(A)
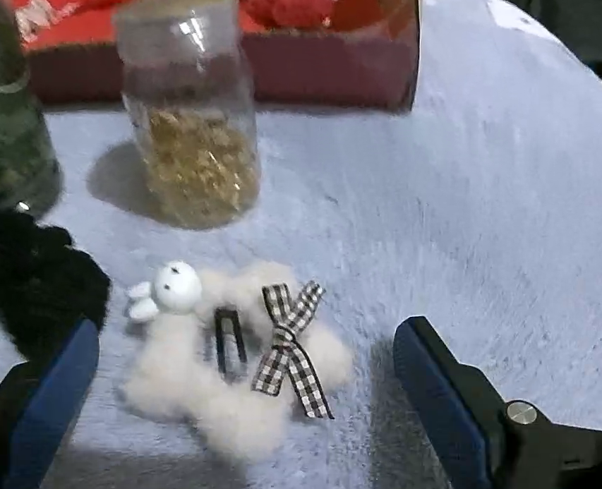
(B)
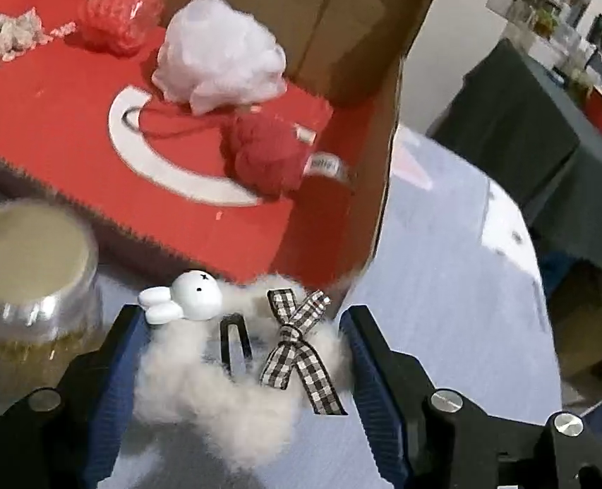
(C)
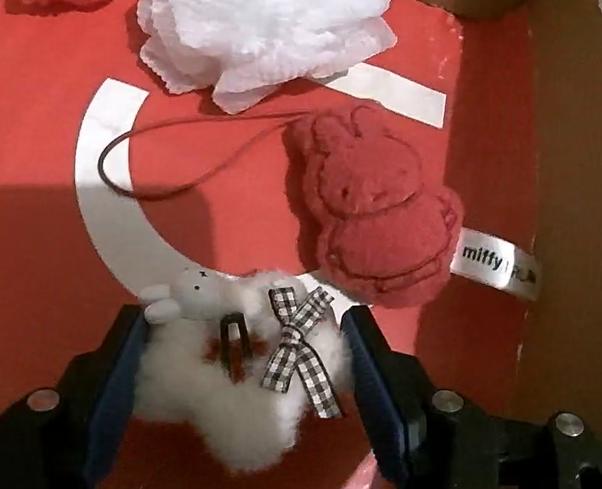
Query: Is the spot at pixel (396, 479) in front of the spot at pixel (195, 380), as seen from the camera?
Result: yes
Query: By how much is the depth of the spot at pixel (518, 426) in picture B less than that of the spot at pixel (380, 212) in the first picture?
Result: 9 cm
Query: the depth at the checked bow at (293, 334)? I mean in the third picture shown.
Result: 11 cm
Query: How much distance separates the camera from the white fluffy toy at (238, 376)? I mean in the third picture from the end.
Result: 11 cm
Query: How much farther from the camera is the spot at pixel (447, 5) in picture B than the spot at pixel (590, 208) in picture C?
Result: 99 cm
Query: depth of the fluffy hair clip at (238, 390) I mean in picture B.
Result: 10 cm
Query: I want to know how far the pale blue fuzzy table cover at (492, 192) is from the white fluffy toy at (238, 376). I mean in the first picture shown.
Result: 13 cm
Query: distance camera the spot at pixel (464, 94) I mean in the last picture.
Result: 18 cm
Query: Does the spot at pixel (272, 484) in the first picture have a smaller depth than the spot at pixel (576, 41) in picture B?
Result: yes
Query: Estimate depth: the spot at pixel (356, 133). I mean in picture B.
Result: 32 cm
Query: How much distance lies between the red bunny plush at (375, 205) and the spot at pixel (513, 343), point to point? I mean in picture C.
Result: 6 cm
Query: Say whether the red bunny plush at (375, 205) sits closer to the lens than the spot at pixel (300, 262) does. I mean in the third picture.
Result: yes
